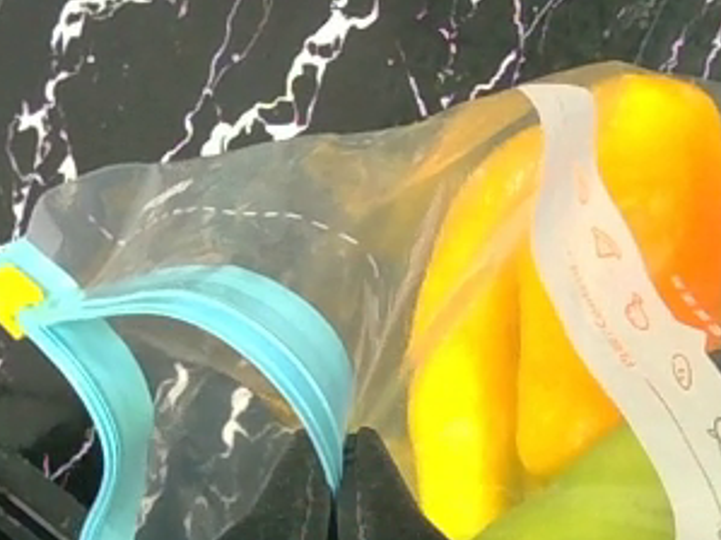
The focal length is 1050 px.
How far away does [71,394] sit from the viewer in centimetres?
49.9

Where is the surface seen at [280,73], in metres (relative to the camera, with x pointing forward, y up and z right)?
(0.443, 0.082, -0.034)

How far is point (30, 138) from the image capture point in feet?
1.678

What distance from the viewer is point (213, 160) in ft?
1.429

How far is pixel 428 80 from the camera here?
41.1 cm

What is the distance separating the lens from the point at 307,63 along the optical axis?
43.7cm

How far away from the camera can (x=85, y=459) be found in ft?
1.627

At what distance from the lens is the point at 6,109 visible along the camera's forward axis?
520 mm

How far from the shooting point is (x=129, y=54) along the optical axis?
48.2 cm

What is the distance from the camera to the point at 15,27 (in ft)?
1.694
